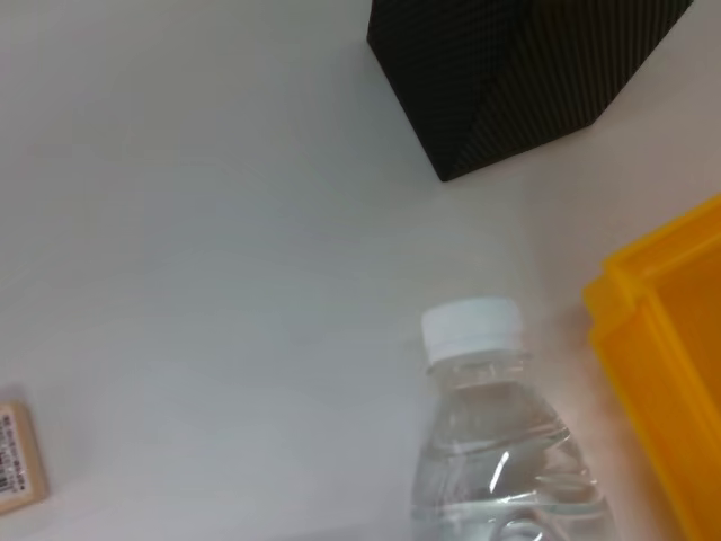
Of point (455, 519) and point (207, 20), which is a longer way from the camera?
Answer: Point (207, 20) lies farther out.
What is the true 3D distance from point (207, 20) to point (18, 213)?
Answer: Roughly 4.2 in in a straight line.
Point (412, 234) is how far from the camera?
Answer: Depth: 10.2 in.
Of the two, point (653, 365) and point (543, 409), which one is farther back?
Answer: I think point (543, 409).
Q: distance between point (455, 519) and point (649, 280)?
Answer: Straight line: 3.8 in.
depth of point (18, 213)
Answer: Close to 9.7 in.
